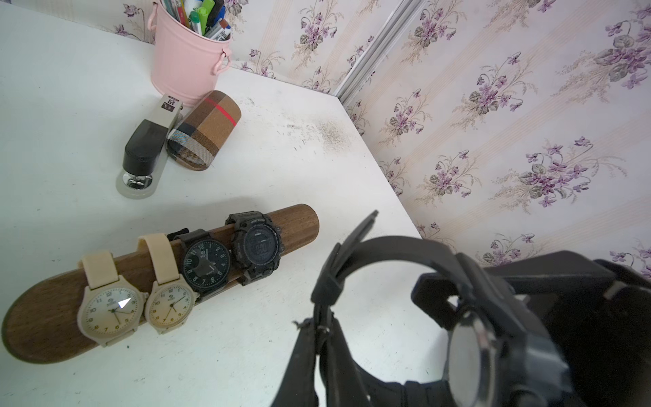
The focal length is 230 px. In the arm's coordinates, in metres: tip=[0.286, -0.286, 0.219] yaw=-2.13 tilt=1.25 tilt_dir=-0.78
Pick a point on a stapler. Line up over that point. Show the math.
Stapler: pixel (144, 148)
Going straight down, the gripper lands at: (205, 376)
Error right in the image ≈ -0.132 m
Error up in the image ≈ 0.175 m
Image right, in the arm's axes = (cos(yaw), sin(yaw)) = (cos(-2.13), sin(-2.13)) = (-0.531, -0.848)
Image up, in the arm's axes = (-sin(yaw), cos(yaw)) = (0.848, -0.531)
Move = error right * image right + error up * image up = -0.132 * (-0.531, -0.848) + 0.175 * (0.848, -0.531) = (0.218, 0.019) m
Target = tip + move = (0.286, -0.286) + (0.218, 0.019) = (0.504, -0.267) m
Length of the move = sqrt(0.218^2 + 0.019^2) = 0.219 m
Already lined up (within 0.02 m)? 0.219 >= 0.02, so no
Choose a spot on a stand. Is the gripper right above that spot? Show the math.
Stand: pixel (297, 226)
Going straight down, the gripper lands at: (205, 376)
Error right in the image ≈ 0.046 m
Error up in the image ≈ 0.137 m
Image right, in the arm's axes = (cos(yaw), sin(yaw)) = (cos(-2.13), sin(-2.13)) = (-0.531, -0.848)
Image up, in the arm's axes = (-sin(yaw), cos(yaw)) = (0.848, -0.531)
Move = error right * image right + error up * image up = 0.046 * (-0.531, -0.848) + 0.137 * (0.848, -0.531) = (0.092, -0.112) m
Target = tip + move = (0.286, -0.286) + (0.092, -0.112) = (0.378, -0.398) m
Length of the move = sqrt(0.092^2 + (-0.112)^2) = 0.145 m
Lined up (within 0.02 m)? 0.145 >= 0.02, so no
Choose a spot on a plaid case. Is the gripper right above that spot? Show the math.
Plaid case: pixel (204, 130)
Going straight down, the gripper lands at: (205, 376)
Error right in the image ≈ -0.094 m
Error up in the image ≈ 0.263 m
Image right, in the arm's axes = (cos(yaw), sin(yaw)) = (cos(-2.13), sin(-2.13)) = (-0.531, -0.848)
Image up, in the arm's axes = (-sin(yaw), cos(yaw)) = (0.848, -0.531)
Move = error right * image right + error up * image up = -0.094 * (-0.531, -0.848) + 0.263 * (0.848, -0.531) = (0.273, -0.060) m
Target = tip + move = (0.286, -0.286) + (0.273, -0.060) = (0.559, -0.346) m
Length of the move = sqrt(0.273^2 + (-0.060)^2) = 0.280 m
Lined up (within 0.02 m)? 0.280 >= 0.02, so no
